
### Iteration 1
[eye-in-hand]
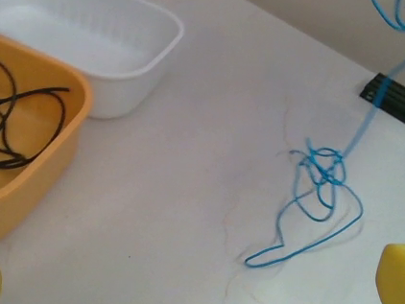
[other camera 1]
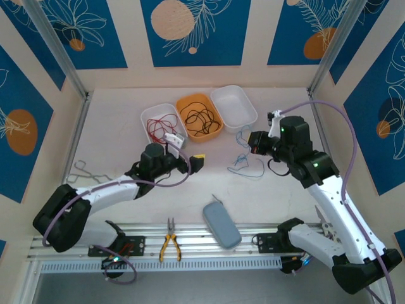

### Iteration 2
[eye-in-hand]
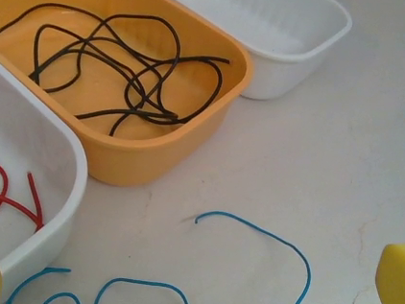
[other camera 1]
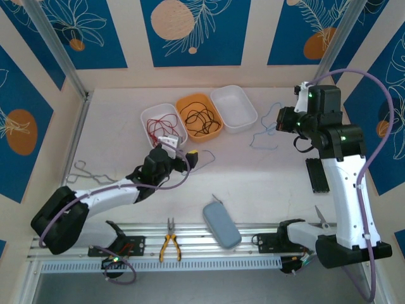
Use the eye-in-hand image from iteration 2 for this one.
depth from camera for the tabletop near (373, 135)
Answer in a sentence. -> Its depth is about 37.6 centimetres.
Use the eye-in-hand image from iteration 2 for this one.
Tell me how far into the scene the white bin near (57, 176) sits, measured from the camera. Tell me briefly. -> 24.5 centimetres.
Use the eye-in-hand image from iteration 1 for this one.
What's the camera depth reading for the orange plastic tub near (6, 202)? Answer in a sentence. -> The depth is 22.2 centimetres.
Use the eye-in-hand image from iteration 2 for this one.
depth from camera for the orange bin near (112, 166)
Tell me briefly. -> 24.3 centimetres, roughly.
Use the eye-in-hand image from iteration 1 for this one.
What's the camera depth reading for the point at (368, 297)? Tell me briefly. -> Depth: 30.7 centimetres.
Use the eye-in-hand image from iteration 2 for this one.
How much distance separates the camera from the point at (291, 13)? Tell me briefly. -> Close to 44.0 centimetres.
